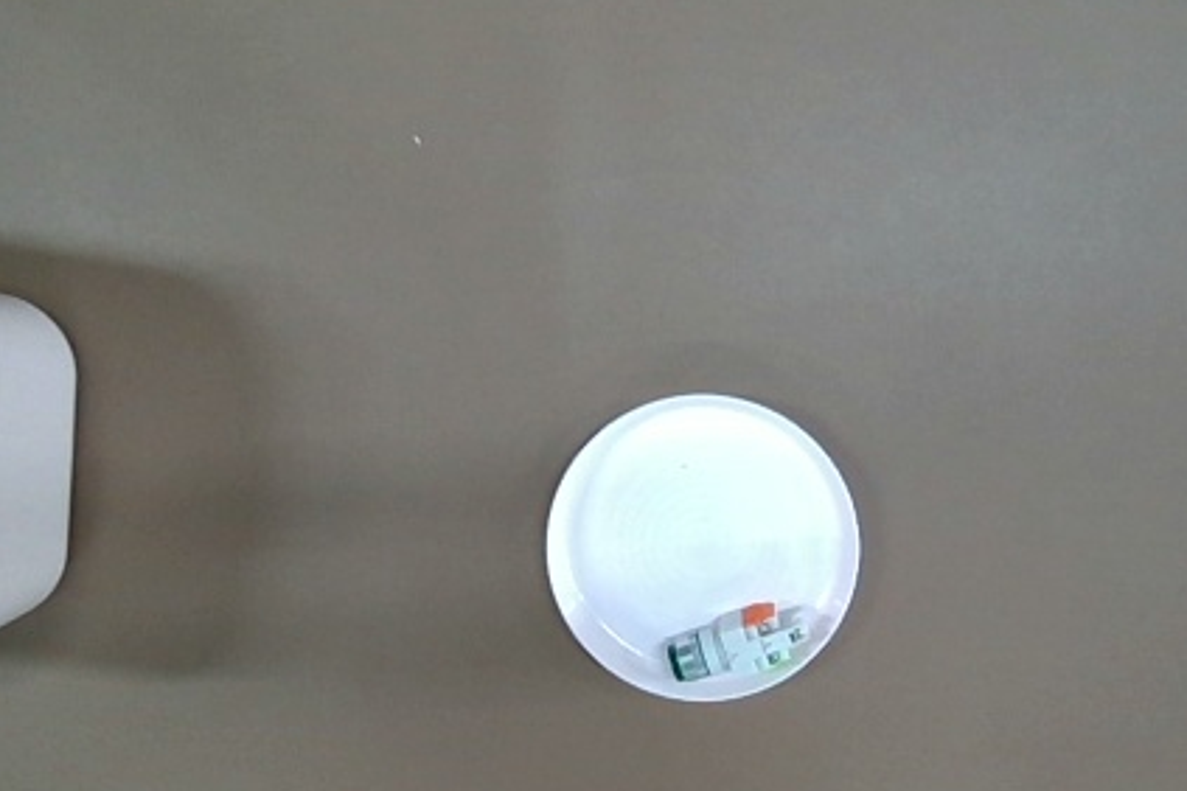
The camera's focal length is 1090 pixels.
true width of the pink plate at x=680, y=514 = 18.6 cm.
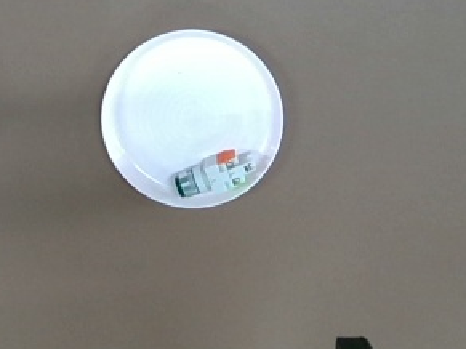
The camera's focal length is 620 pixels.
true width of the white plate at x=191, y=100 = 18.6 cm.
